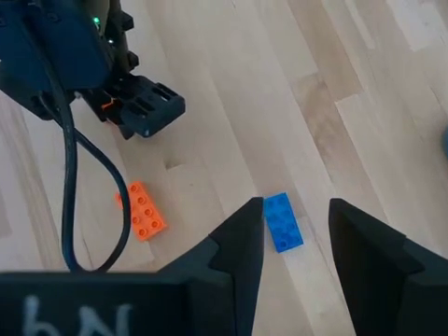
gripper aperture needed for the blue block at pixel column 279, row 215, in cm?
3.2
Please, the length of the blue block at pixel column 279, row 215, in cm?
6.4
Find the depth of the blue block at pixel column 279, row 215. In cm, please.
35.7
